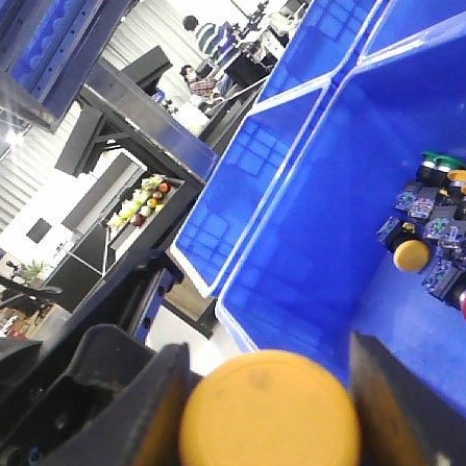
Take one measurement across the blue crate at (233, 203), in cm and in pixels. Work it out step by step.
Real span: about 32.2 cm
Edges: (190, 275), (299, 88)
Span in the image = sqrt((299 - 190)^2 + (275 - 88)^2) = 216 px
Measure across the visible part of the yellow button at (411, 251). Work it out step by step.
Real span: about 3.5 cm
Edges: (411, 240), (411, 271)
Span in the image = 271 - 240 = 31 px
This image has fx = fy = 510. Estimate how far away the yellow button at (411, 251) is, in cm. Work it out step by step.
Depth = focal length * real span / span in the image = 510 * 3.5 / 31 = 57.6 cm
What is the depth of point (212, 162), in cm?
104.7
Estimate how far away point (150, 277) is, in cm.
21.5
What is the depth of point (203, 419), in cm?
10.6
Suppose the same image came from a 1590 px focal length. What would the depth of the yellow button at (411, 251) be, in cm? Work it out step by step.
Depth = focal length * real span / span in the image = 1590 * 3.5 / 31 = 179.5 cm
